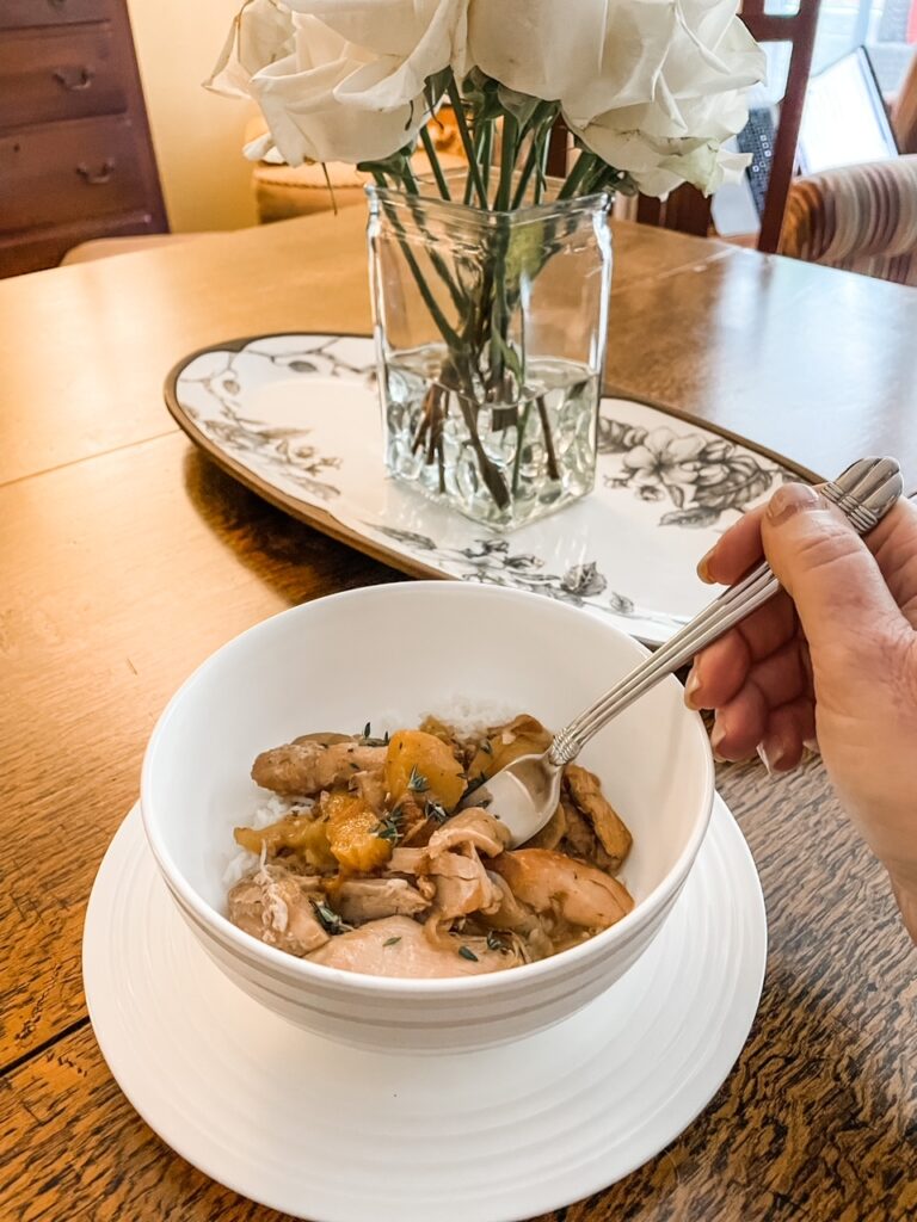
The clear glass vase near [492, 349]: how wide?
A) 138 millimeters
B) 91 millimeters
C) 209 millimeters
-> B) 91 millimeters
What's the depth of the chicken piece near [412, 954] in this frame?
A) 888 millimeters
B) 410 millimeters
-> B) 410 millimeters
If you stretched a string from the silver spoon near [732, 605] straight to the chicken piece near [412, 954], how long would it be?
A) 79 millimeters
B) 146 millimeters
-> B) 146 millimeters
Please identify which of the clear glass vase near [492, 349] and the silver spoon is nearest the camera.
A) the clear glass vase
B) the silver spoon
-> B) the silver spoon
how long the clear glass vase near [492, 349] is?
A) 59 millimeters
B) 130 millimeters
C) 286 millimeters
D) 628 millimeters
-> B) 130 millimeters
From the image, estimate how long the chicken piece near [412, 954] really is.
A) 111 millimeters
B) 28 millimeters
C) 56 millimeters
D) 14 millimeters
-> C) 56 millimeters
